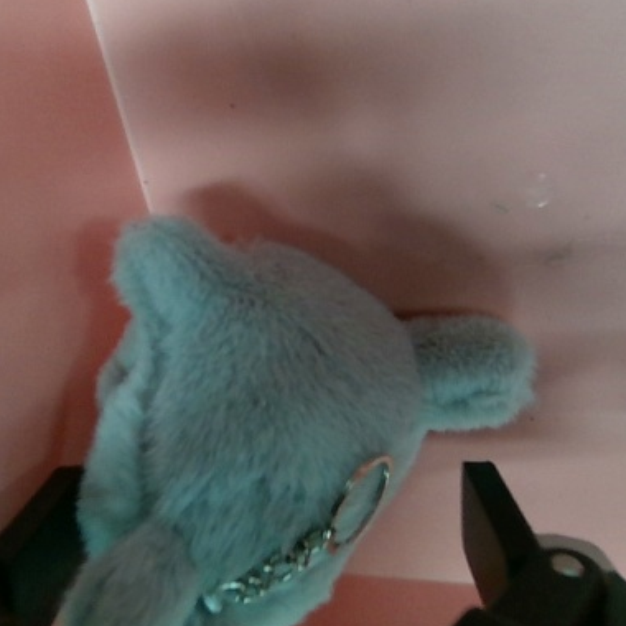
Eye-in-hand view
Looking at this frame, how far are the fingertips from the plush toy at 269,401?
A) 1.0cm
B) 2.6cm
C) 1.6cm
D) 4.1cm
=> D) 4.1cm
